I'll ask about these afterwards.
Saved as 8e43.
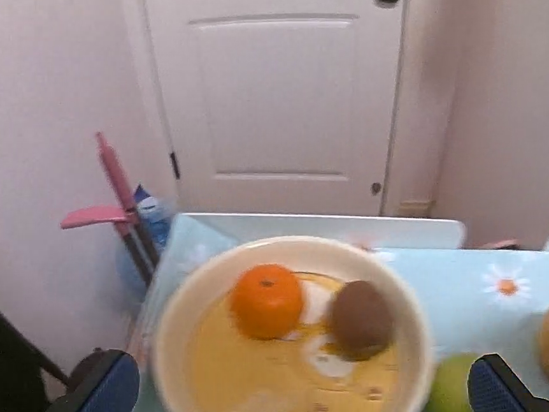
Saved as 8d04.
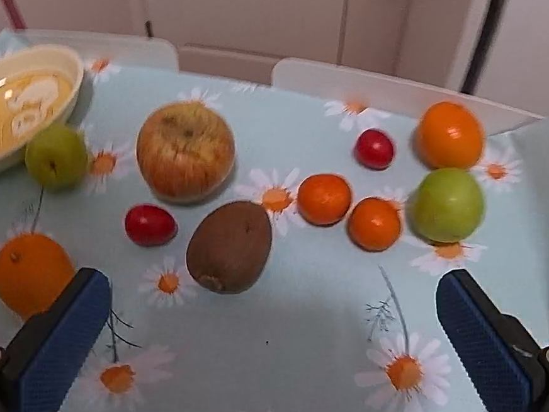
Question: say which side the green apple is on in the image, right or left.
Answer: Right

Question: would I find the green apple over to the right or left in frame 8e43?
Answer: Right

